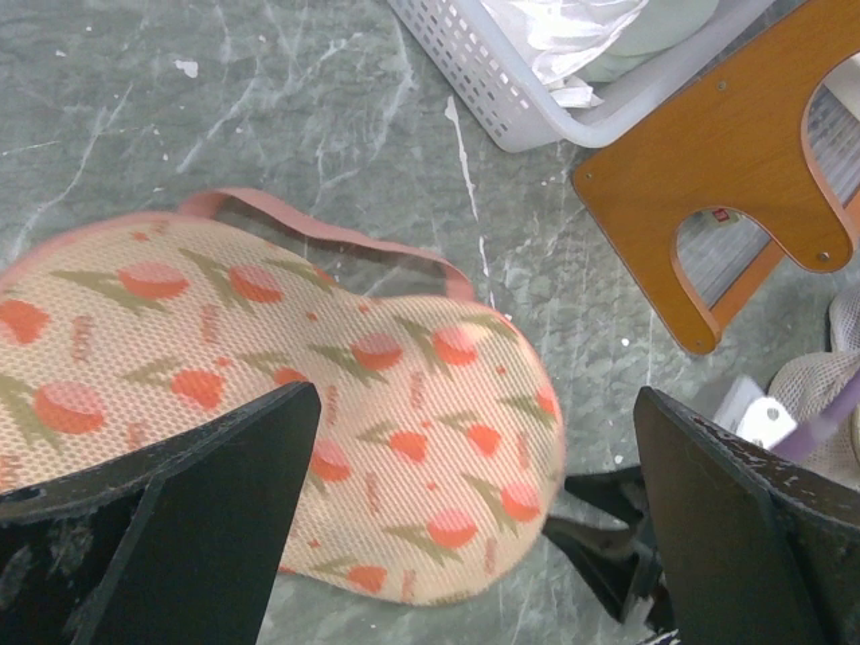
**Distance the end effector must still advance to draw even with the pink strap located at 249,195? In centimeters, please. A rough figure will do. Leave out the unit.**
20

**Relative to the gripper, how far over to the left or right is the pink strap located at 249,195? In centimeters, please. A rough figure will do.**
left 15

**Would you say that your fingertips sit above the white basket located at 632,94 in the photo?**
no

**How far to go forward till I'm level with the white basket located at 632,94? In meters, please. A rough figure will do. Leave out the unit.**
0.29

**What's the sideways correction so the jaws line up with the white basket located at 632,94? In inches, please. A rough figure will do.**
right 4

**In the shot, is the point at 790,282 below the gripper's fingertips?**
no

